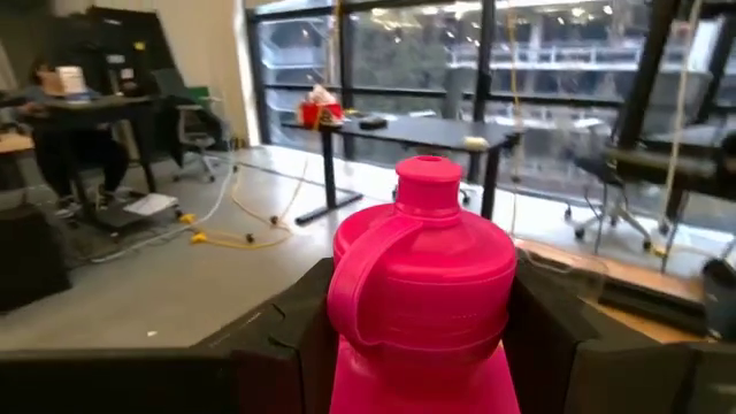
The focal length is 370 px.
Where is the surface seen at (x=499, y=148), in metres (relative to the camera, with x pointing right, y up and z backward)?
(0.733, 0.355, -2.127)

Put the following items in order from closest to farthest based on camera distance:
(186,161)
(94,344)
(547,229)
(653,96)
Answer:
(653,96), (94,344), (547,229), (186,161)

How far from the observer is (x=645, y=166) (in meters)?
0.955

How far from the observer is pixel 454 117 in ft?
10.990

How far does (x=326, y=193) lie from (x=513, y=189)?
5.697 feet

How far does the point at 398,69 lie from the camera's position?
3.895 meters

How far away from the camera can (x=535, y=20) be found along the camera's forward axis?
3.079m

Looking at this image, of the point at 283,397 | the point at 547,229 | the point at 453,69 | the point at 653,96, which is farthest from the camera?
the point at 453,69

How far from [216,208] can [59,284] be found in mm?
1315

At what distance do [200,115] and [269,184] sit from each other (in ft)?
3.286

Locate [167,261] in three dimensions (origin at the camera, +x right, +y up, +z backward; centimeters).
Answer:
(-138.3, -34.3, -250.8)

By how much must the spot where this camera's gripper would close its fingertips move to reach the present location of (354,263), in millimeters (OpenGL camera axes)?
(-14, 7, 28)

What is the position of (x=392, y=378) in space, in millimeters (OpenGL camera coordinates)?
(5, -41, -91)

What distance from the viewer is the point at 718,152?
90.9 cm

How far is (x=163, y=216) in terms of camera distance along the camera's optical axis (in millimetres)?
3172

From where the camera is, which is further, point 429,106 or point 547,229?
point 429,106

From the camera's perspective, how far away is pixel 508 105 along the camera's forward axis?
11.118 feet

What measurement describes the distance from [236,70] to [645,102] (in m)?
4.629

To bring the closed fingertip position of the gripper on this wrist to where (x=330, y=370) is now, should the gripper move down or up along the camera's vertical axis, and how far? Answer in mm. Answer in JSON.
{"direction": "down", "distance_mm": 21}

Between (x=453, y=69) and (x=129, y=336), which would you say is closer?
(x=129, y=336)

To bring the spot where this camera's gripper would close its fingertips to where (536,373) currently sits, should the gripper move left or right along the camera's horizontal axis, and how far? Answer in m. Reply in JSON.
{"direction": "right", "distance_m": 0.025}

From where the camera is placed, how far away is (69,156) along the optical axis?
2.634 m

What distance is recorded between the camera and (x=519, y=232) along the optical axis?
2729mm

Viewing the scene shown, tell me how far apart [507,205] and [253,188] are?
8.144 ft

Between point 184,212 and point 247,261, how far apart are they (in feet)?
3.816

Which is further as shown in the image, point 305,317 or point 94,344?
point 94,344

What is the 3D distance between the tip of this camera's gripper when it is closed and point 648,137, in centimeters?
125.5
